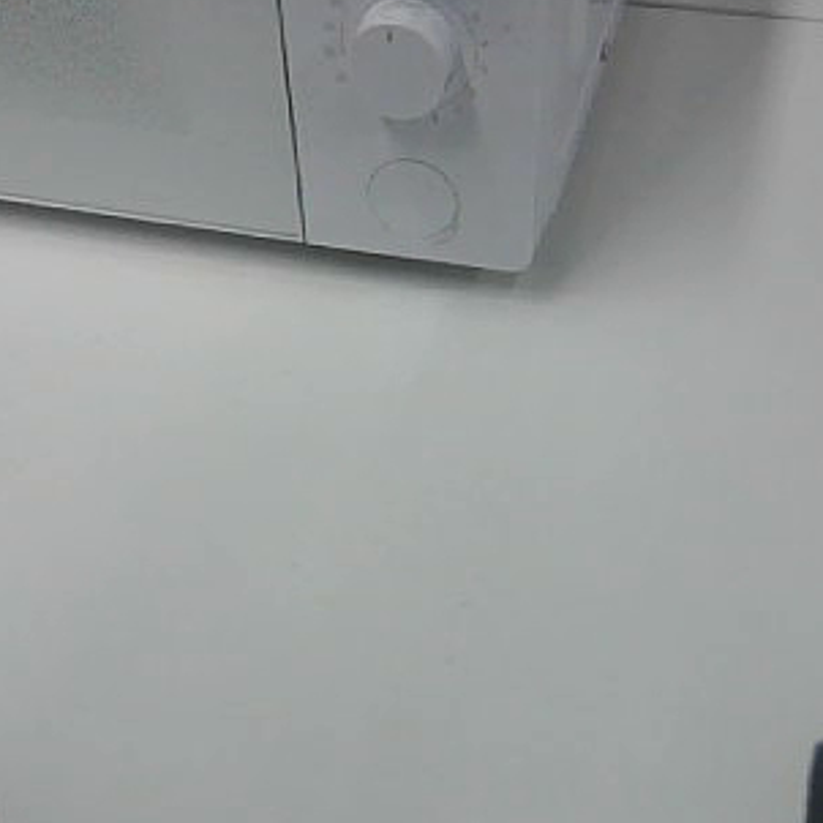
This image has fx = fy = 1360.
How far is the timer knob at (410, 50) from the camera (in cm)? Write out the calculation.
Real span ≈ 3.8 cm
Opposite edges: (364, 97), (445, 16)
Apparent span = sqrt((445 - 364)^2 + (97 - 16)^2) = 115 px
Distance from the camera = focal length * real span / apparent span = 1360 * 3.8 / 115 = 44.9 cm
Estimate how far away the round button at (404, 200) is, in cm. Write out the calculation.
Real span ≈ 3.5 cm
Opposite edges: (369, 200), (459, 200)
Apparent span = 459 - 369 = 90 px
Distance from the camera = focal length * real span / apparent span = 1360 * 3.5 / 90 = 52.9 cm
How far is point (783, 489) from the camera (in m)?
0.47
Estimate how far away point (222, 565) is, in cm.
46.1
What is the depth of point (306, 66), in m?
0.49
